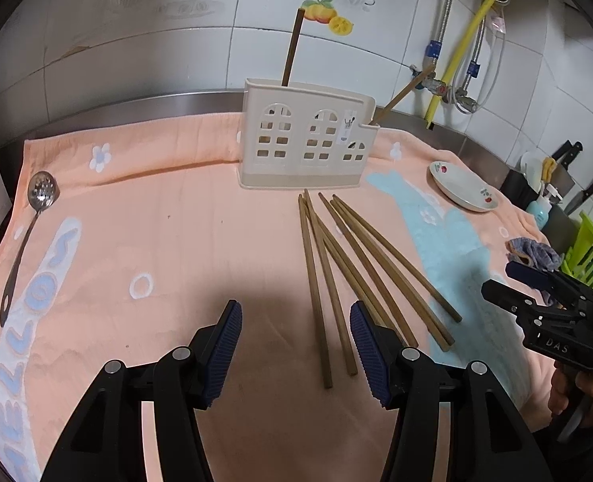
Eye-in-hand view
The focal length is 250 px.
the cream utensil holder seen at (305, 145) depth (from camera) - 29.9 cm
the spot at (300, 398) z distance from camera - 14.9 cm
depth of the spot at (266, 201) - 30.9 cm
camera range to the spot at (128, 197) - 27.0 cm
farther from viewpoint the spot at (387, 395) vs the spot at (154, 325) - the spot at (154, 325)
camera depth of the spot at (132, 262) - 20.3 cm
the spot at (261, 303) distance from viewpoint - 20.2 cm
